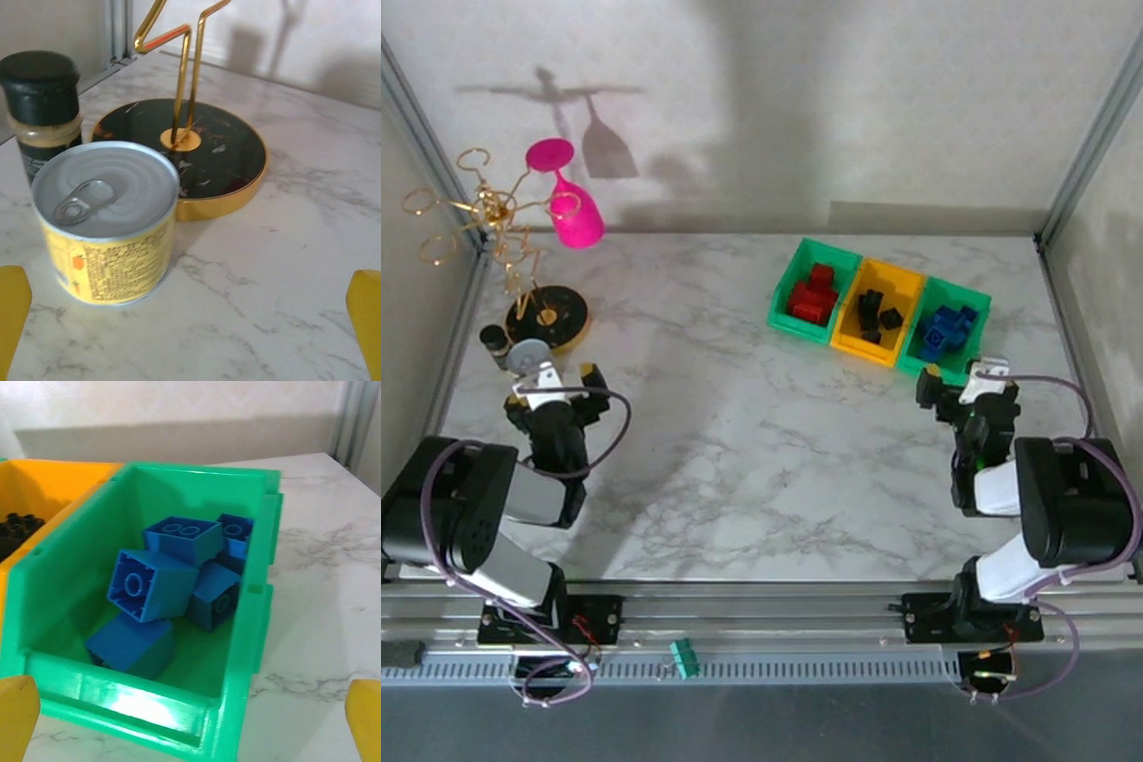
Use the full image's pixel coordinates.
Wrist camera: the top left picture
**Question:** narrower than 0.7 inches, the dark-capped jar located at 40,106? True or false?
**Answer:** False.

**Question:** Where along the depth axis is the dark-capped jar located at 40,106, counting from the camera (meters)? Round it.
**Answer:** Approximately 0.16 meters.

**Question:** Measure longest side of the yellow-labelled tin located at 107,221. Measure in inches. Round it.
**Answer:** Approximately 4 inches.

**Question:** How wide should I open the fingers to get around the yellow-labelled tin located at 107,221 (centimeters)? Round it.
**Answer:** Approximately 6 centimeters.

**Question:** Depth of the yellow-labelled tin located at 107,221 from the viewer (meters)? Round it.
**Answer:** Approximately 0.15 meters.

